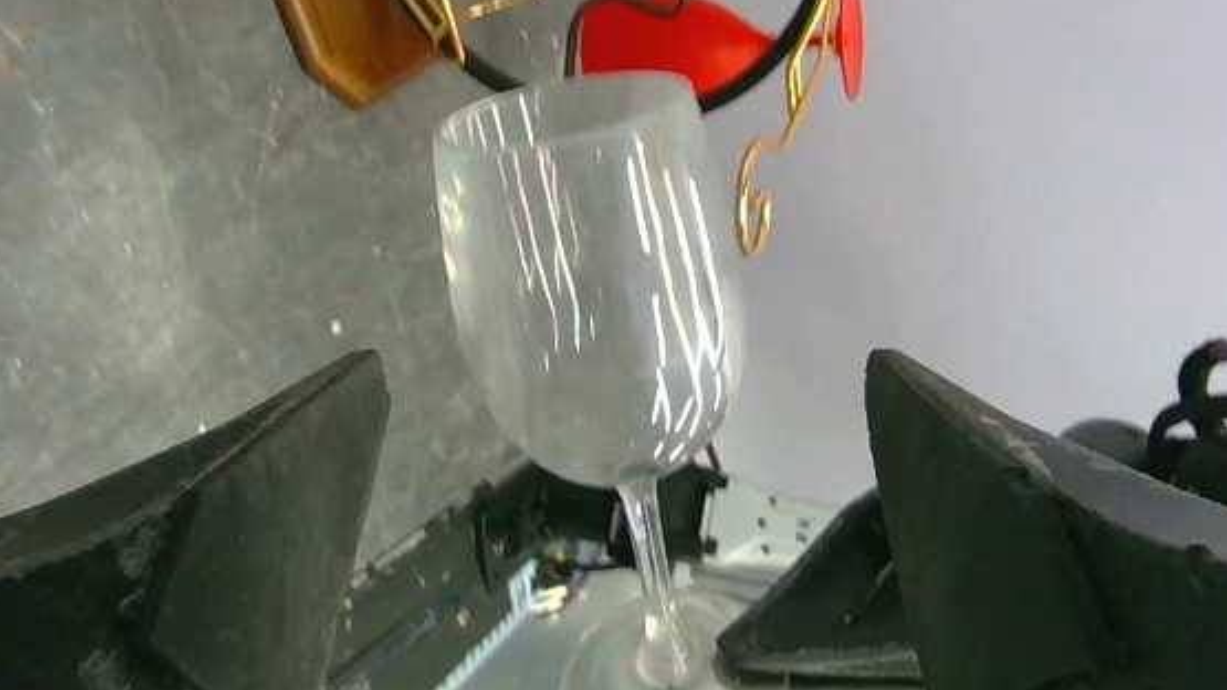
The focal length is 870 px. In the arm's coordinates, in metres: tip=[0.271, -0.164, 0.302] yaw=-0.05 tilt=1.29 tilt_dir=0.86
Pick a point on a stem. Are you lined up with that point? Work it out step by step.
Stem: pixel (666, 653)
Going straight down, the gripper lands: left of the picture
Error right in the picture ≈ 0.106 m
Error up in the picture ≈ -0.112 m
Picture right, in the arm's axes = (cos(yaw), sin(yaw)) = (cos(-0.05), sin(-0.05)) = (0.999, -0.050)
Picture up, in the arm's axes = (-sin(yaw), cos(yaw)) = (0.050, 0.999)
Move = error right · picture right + error up · picture up = 0.106 · (0.999, -0.050) + (-0.112) · (0.050, 0.999) = (0.100, -0.117) m
Target = tip + move = (0.271, -0.164) + (0.100, -0.117) = (0.371, -0.281) m
Distance to move = √(0.100² + (-0.117)²) = 0.154 m
Lined up (within 0.02 m)? 0.154 ≥ 0.02, so no
